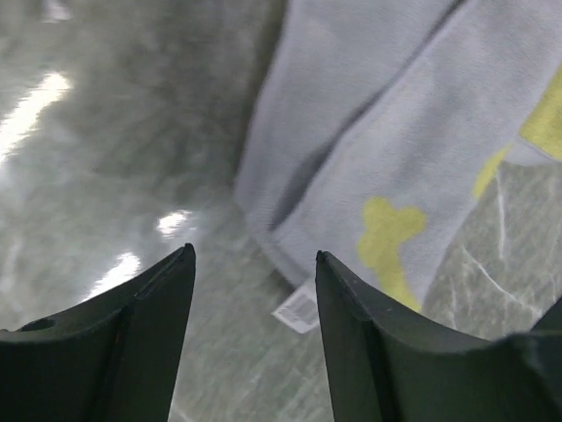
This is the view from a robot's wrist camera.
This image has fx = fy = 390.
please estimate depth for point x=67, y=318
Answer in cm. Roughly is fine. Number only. 8
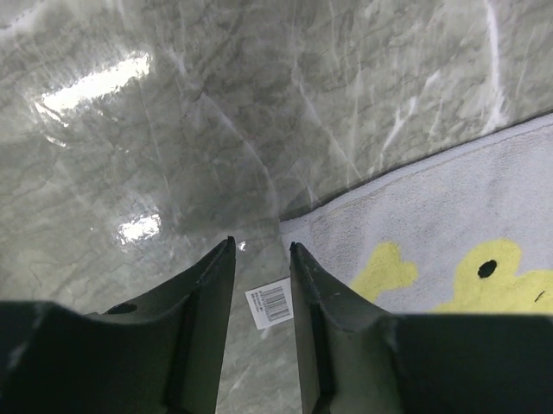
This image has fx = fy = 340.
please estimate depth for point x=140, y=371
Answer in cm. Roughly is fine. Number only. 6
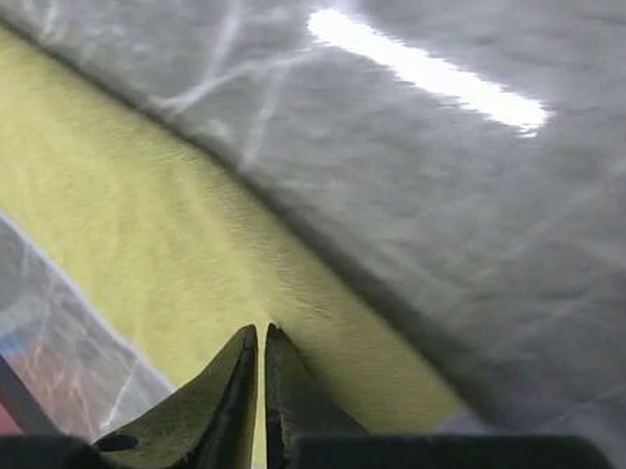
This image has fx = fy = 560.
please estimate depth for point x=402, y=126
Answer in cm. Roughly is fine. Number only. 12
